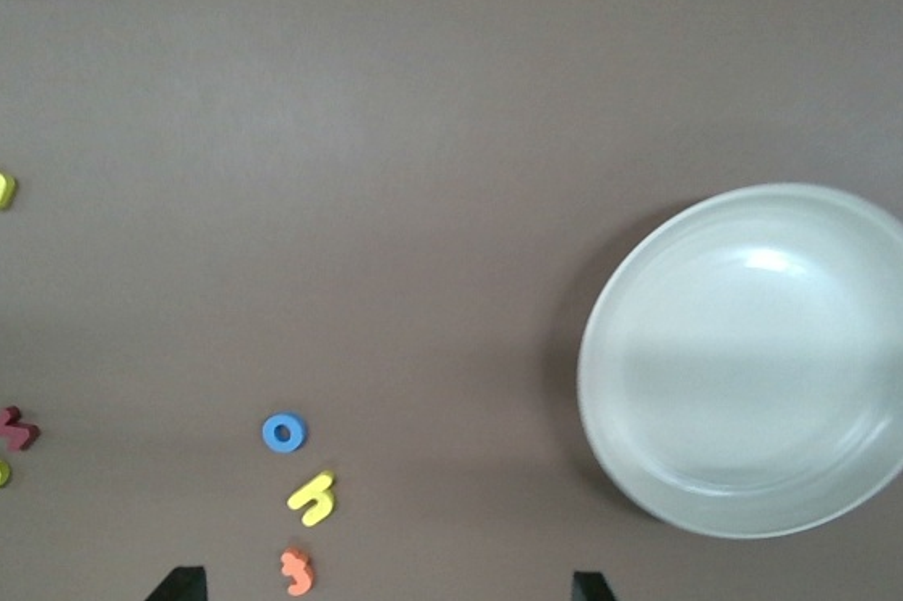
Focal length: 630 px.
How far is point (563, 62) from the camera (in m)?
0.34
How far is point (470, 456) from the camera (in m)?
0.39
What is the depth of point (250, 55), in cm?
34.9
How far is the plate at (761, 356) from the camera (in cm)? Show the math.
True span ≈ 20.0 cm
Opposite edges: (762, 186), (762, 537)
Span in pixels = 537 − 186 = 351 px
Distance from the camera = focal length × true span ÷ span in pixels = 630 × 20.0 ÷ 351 = 35.9 cm
